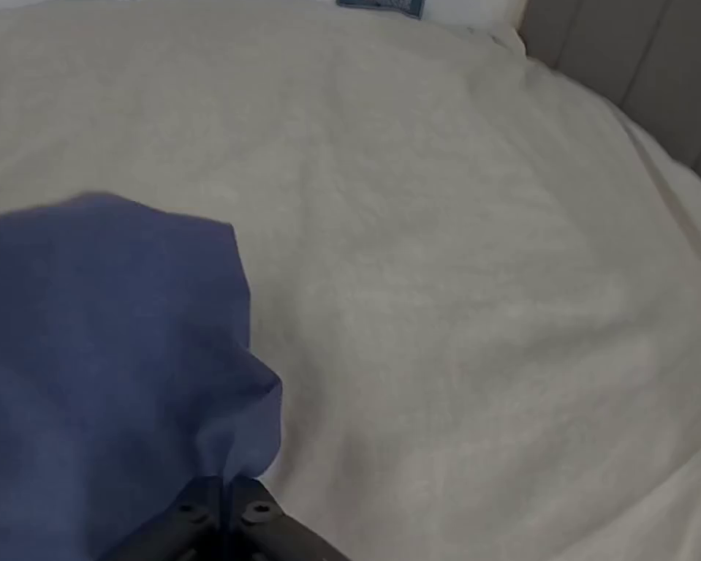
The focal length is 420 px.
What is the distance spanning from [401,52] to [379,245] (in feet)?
1.135

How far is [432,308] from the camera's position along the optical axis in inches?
6.95

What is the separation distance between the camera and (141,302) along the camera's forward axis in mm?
133

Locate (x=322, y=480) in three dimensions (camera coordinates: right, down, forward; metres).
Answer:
(-0.006, 0.061, 0.118)

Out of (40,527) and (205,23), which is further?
(205,23)

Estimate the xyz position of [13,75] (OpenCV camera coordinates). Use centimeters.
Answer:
(-26.6, -18.2, 23.9)

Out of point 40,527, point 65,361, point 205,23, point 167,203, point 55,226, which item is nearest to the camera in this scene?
point 40,527

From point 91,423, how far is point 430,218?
0.182 m

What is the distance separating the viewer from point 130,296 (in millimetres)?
133

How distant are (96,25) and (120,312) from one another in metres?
0.421

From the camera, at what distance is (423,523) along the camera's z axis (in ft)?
0.389

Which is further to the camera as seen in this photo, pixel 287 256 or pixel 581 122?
pixel 581 122

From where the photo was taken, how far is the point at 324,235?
0.613ft

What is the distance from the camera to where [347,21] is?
0.511m

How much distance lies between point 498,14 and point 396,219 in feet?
2.745

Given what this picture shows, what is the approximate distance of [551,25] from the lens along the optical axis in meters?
0.620

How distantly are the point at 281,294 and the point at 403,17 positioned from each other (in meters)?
0.701

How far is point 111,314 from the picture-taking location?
0.417 ft

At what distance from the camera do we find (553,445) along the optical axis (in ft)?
0.495

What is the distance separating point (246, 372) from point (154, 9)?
53.0cm

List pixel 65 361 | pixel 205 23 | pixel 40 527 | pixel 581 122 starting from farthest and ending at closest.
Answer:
pixel 581 122
pixel 205 23
pixel 65 361
pixel 40 527

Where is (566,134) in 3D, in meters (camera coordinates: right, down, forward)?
(0.229, -0.146, 0.386)

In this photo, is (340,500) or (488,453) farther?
(488,453)
